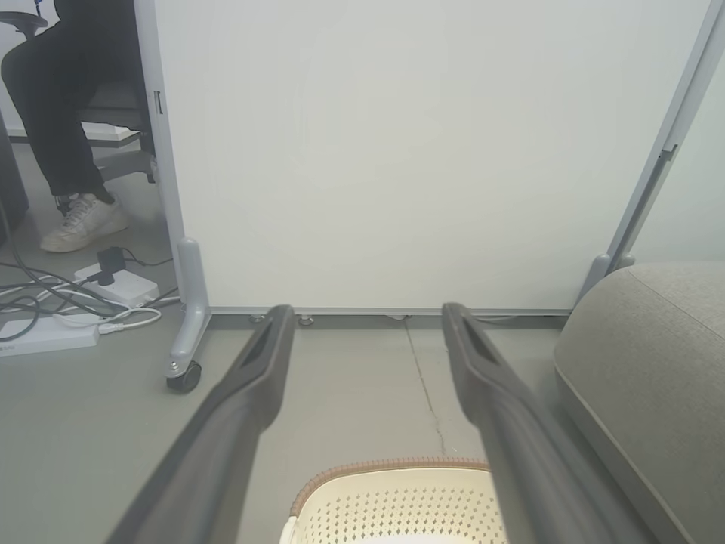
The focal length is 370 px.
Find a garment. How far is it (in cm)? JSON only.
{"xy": [81, 55], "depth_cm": 88.2}
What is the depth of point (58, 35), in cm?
84.7
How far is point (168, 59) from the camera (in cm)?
53.0
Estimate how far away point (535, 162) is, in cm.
71.4
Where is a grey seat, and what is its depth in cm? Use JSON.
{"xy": [708, 391], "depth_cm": 40.2}
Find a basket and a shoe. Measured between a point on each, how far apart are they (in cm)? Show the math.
Basket: pixel (420, 499), depth ~ 43.3 cm
Shoe: pixel (94, 220), depth ~ 112.7 cm
Difference in the image plane ~ 100.4 cm
Depth difference = 112.7 - 43.3 = 69.4 cm
Total distance = sqrt(difference in the image plane**2 + depth difference**2) = sqrt(100.4**2 + 69.4**2) = 122.1 cm
